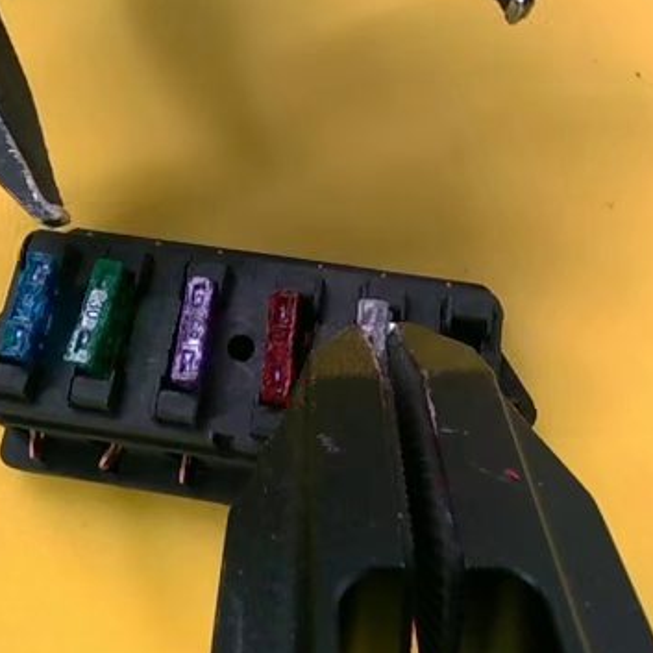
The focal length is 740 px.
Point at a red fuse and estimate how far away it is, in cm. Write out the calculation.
Location: (282, 356)
Endpoints: (276, 405), (287, 291)
Size in the image = sqrt((287 - 276)^2 + (405 - 291)^2) = 115 px
True size ≈ 2.1 cm
Depth = focal length * true size / size in the image = 740 * 2.1 / 115 = 13.5 cm
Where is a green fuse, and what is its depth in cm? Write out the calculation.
Location: (104, 319)
Endpoints: (86, 372), (121, 265)
Size in the image = sqrt((121 - 86)^2 + (372 - 265)^2) = 113 px
True size ≈ 2.1 cm
Depth = focal length * true size / size in the image = 740 * 2.1 / 113 = 13.8 cm
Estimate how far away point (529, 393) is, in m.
0.151
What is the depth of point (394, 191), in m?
0.167
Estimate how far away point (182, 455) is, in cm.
13.8
